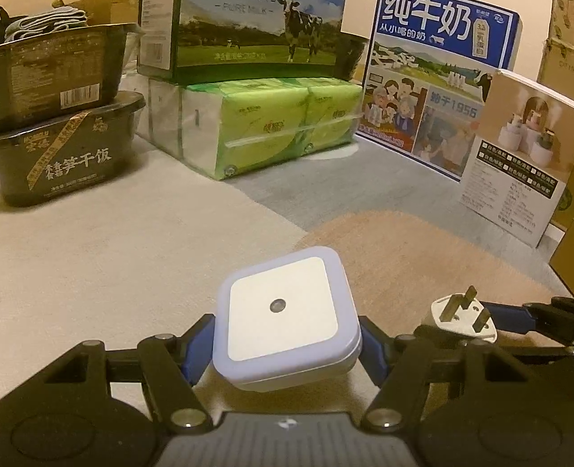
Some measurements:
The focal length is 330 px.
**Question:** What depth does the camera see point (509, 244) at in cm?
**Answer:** From where the picture was taken, point (509, 244) is about 32.6 cm away.

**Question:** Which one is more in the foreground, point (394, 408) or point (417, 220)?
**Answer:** In this photo, of point (394, 408) and point (417, 220), the one closer to the camera is point (394, 408).

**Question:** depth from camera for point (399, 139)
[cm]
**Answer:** In this image, the depth of point (399, 139) is roughly 50.1 cm.

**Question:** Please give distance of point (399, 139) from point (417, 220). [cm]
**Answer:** The distance from point (399, 139) to point (417, 220) is 21.5 cm.

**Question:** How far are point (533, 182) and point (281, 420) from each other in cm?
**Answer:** The actual distance between point (533, 182) and point (281, 420) is close to 39.3 cm.

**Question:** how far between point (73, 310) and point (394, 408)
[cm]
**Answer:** From point (73, 310) to point (394, 408) it is 20.4 cm.

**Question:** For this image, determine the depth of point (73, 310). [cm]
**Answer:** The camera is separated from point (73, 310) by 18.4 cm.

